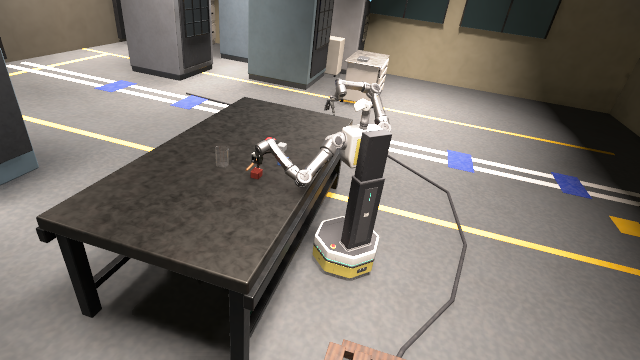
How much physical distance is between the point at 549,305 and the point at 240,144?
9.622ft

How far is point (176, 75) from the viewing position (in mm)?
7072

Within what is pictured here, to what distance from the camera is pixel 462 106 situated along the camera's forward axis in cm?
775.6

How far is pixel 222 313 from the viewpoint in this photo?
101.96 inches

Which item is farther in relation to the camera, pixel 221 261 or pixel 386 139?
pixel 386 139

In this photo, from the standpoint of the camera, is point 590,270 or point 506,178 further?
point 506,178

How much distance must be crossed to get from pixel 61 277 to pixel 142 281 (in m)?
0.59

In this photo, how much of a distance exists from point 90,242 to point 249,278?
93.0 cm

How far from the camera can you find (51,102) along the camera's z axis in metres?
5.50

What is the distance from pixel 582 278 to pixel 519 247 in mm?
567

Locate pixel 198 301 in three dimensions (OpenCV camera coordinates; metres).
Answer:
(-0.898, 0.898, 2.656)

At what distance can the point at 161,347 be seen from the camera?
2.32 metres

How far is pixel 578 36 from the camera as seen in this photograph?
26.503ft

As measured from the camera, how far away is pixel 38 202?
342.9 cm

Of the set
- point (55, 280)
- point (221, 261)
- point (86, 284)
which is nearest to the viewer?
point (221, 261)

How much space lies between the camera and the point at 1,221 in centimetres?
315.1

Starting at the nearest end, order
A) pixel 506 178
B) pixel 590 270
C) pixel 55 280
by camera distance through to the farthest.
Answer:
pixel 55 280
pixel 590 270
pixel 506 178

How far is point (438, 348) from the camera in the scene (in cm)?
253.8

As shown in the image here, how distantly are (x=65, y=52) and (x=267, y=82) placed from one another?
458.3 centimetres

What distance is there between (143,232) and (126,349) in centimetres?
87.7

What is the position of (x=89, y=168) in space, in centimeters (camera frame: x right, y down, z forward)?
(-258.9, -12.9, 403.6)

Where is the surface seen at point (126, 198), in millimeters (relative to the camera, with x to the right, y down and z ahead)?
(-1203, 115, 2234)

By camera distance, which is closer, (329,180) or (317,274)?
(317,274)
